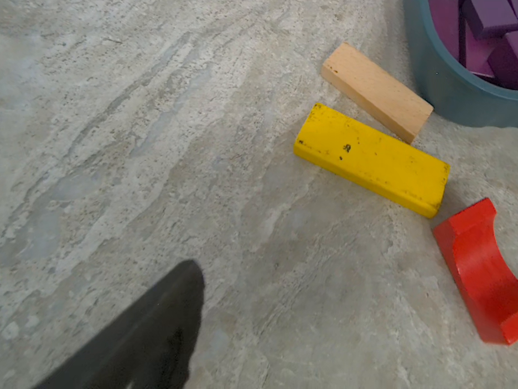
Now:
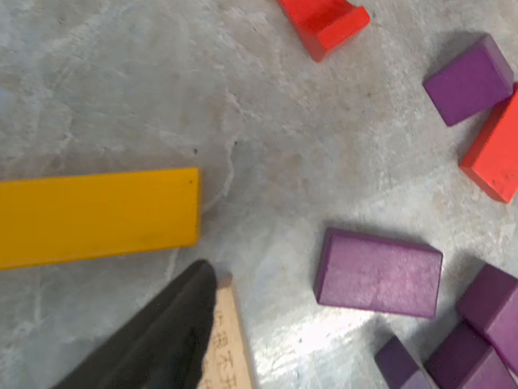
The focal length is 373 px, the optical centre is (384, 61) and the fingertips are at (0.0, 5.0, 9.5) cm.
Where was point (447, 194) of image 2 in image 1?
out of view
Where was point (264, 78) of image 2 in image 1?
[433, 353]
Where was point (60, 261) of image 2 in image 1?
out of view
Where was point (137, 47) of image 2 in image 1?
[329, 301]
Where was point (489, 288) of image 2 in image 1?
out of view
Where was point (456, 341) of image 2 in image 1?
out of view
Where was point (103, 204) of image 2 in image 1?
out of view
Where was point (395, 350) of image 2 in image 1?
out of view
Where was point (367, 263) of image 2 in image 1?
out of view
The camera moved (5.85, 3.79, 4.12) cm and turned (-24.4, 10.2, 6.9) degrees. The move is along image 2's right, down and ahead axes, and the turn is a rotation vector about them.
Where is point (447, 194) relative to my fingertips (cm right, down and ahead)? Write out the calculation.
In image 1: out of view, so can't triangulate
Depth by eye: about 20.7 cm
Right of the camera: about 3.5 cm
Down from the camera: about 6.9 cm
From the fingertips = (right, down, depth) - fingertips = (3.5, 6.9, 20.7) - (0.0, 5.0, 9.5) = (3.5, 1.9, 11.2) cm
Between the fingers? no
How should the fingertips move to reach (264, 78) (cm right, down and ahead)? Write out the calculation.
In image 1: (433, 353)
Lens distortion: small
Corrected for the turn = (433, 353) rotated by (24.4, -10.2, -6.9) degrees = (382, 147)
Disparity in x = 382 - 264 = 118 px
Pixels from centre = 382 - 384 = -2 px
Depth = (focal length * move right - pixels from centre * move ahead) / disparity = (373 * 5.85 - (-2) * 4.12) / 118 = (2182.05 - (-8.24)) / 118 = 2190.29 / 118 = 18.6 cm
Right of the camera = (x - centre x) * depth / focal length = (264 - 384) * 18.6 / 373 = -6.0 cm
Down from the camera = (y - centre y) * depth / focal length = (78 - 61) * 18.6 / 373 = 0.8 cm
From the fingertips = (right, down, depth) - fingertips = (-6.0, 0.8, 18.6) - (0.0, 5.0, 9.5) = (-6.0, -4.2, 9.1) cm
Between the fingers? no
